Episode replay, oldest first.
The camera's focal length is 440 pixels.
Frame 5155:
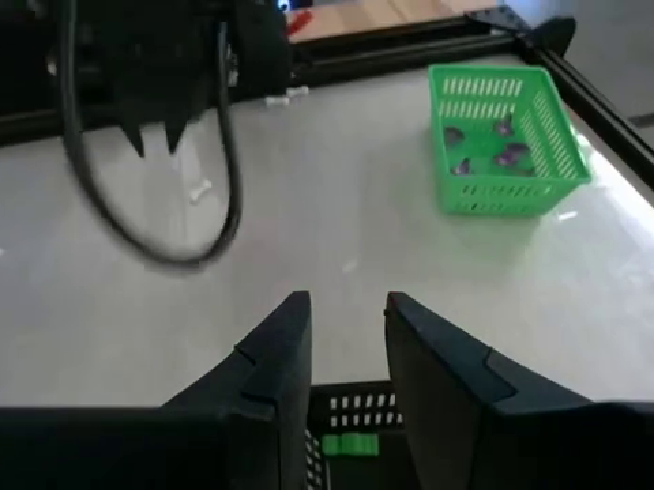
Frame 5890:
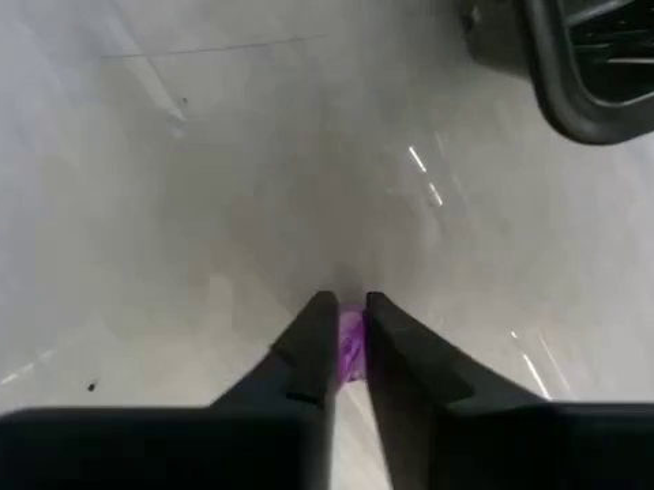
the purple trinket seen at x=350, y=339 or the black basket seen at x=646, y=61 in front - The black basket
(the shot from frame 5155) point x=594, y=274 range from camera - 353 millimetres
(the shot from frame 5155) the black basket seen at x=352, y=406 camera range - 257 millimetres
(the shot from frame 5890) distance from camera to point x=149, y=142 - 101 millimetres
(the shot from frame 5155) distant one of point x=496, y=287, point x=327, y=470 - Point x=496, y=287
